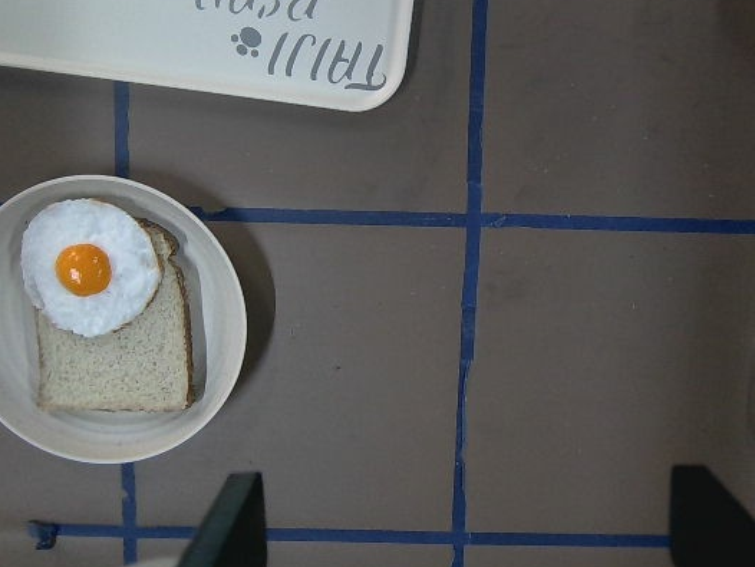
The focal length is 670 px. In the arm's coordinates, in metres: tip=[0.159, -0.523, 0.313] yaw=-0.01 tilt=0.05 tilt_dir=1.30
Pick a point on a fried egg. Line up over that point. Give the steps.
Fried egg: at (89, 263)
Going straight down, the gripper lands at: (425, 298)
Gap right in the image ≈ -0.220 m
Gap up in the image ≈ 0.033 m
Image right, in the arm's axes = (cos(yaw), sin(yaw)) = (cos(-0.01), sin(-0.01)) = (1.000, -0.010)
Image up, in the arm's axes = (-sin(yaw), cos(yaw)) = (0.010, 1.000)
Move = gap right × image right + gap up × image up = -0.220 × (1.000, -0.010) + 0.033 × (0.010, 1.000) = (-0.220, 0.035) m
New position = tip + move = (0.159, -0.523) + (-0.220, 0.035) = (-0.061, -0.488) m
Length of the move = √((-0.220)² + 0.035²) = 0.223 m
Lined up before moving (within 0.02 m)? 0.223 ≥ 0.02, so no
